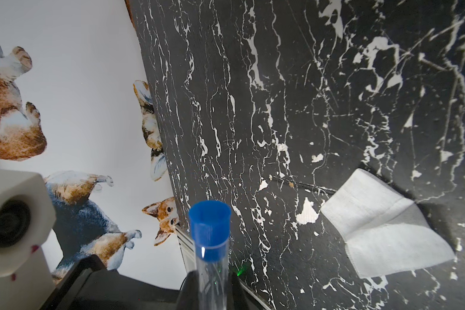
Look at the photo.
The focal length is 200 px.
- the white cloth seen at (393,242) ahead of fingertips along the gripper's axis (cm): 7.1
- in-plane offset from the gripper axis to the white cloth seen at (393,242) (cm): 15.9 to the right and 4.8 down
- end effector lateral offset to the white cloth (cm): 15.9 to the right
